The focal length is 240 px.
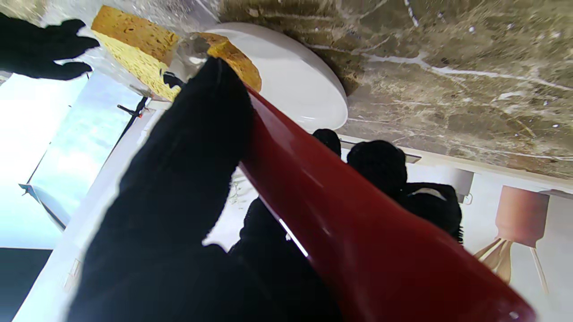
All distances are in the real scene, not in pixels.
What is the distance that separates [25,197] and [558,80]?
135.13 inches

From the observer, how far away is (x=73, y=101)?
85.00 inches

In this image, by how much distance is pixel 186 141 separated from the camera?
0.209 ft

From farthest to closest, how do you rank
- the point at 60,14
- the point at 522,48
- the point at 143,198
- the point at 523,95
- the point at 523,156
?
the point at 60,14
the point at 523,156
the point at 523,95
the point at 522,48
the point at 143,198

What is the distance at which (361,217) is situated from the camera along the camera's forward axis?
6.8 centimetres

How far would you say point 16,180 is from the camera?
215.5 cm

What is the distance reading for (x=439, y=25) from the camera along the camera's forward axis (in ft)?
0.698

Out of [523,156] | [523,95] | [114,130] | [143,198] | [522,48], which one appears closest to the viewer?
[143,198]

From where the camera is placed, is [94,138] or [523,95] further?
[94,138]

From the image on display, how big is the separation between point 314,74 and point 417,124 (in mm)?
192

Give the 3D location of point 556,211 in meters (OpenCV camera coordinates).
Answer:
(0.461, 0.081, 0.413)

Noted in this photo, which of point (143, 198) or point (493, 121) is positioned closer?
point (143, 198)

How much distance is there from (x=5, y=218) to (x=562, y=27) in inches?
141.06

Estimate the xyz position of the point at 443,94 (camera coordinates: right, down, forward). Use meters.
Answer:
(0.188, -0.086, 0.296)

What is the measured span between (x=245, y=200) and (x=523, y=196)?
62.5cm

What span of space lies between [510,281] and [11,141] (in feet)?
10.409

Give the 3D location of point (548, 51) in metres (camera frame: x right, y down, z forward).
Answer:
(0.214, -0.094, 0.197)

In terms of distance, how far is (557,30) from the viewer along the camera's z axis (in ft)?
0.588

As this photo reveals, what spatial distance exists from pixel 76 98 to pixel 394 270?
115.35 inches

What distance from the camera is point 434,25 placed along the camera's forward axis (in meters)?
0.215

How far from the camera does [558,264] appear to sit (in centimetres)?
38.7

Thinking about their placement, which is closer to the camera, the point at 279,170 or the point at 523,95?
the point at 279,170

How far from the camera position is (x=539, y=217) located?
0.421 meters
